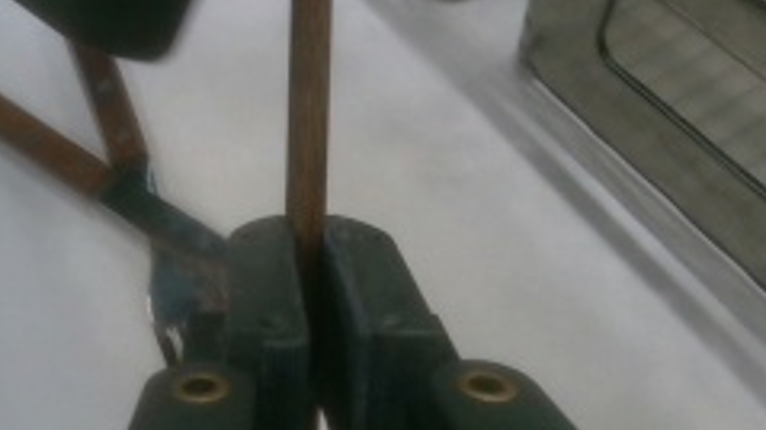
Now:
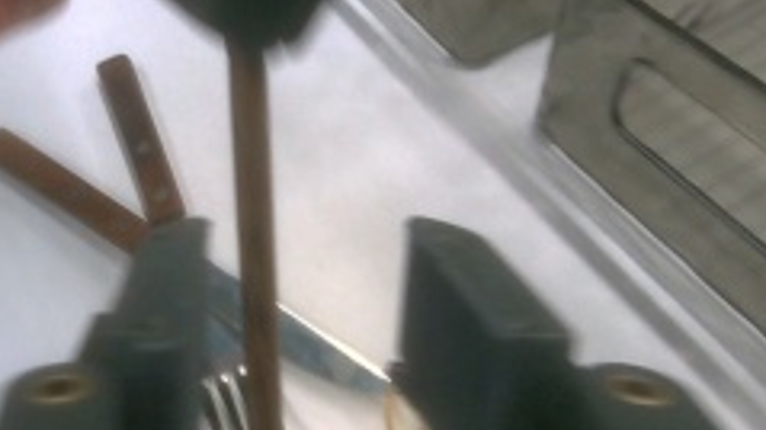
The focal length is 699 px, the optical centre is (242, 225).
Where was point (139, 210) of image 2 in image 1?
[99, 152]
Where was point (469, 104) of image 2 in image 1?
[449, 37]
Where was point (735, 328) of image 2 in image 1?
[721, 270]
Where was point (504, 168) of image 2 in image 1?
[485, 105]
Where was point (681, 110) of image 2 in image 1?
[671, 42]
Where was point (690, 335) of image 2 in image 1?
[674, 277]
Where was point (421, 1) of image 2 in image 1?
out of view
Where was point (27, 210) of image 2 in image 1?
out of view
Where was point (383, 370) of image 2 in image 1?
hidden
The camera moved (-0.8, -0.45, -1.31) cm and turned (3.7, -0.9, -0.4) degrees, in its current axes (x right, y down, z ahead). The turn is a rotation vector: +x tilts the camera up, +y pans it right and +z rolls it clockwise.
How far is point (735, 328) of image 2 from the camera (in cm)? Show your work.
In image 1: (721, 270)
Lens distortion: small
With the camera's turn undone = (721, 270) rotated by (-3.7, 0.9, 0.4) degrees = (740, 320)
Parallax in y = 320 - 328 = -8 px, too small to triangulate
Estimated depth ~ 21.4 cm
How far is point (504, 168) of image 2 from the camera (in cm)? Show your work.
In image 1: (485, 105)
Lens distortion: small
With the camera's turn undone = (485, 105) rotated by (-3.7, 0.9, 0.4) degrees = (496, 152)
Parallax in y = 152 - 168 = -16 px
Pixels from centre = 152 - 225 = -73 px
Depth = (focal length * move down - pixels from centre * move ahead) / parallax = (699 * (-0.45) - (-73) * (-1.31)) / (-16) = (-314.55 - 95.63) / (-16) = -410.18 / (-16) = 25.6 cm
